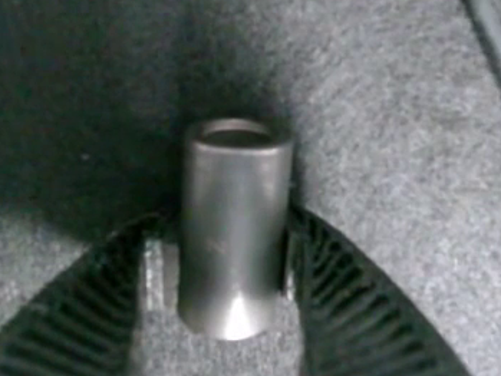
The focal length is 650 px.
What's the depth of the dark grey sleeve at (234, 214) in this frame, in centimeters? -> 10.8 cm
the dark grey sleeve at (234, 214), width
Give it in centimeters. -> 1.8 cm
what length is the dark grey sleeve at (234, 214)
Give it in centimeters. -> 3.8 cm
